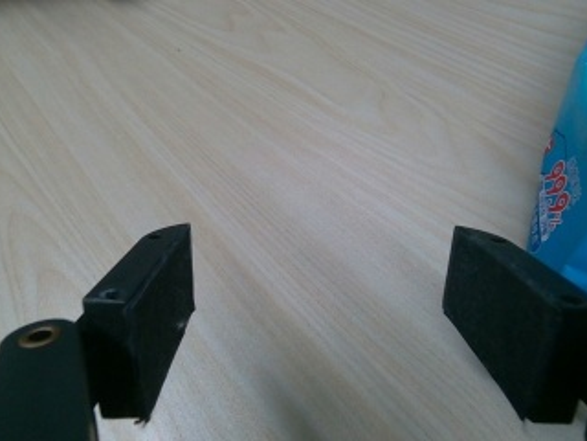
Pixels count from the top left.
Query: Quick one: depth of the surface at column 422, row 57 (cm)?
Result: Close to 22.6 centimetres.
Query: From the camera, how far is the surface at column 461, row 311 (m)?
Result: Looks like 0.094 metres.
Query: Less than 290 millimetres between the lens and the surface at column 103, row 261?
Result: yes
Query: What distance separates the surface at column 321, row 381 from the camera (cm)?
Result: About 12.9 centimetres from the camera.
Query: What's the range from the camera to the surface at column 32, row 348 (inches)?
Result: Around 2.3 inches.
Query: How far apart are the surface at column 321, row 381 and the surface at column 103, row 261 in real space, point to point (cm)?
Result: Somewhere around 10.1 centimetres.
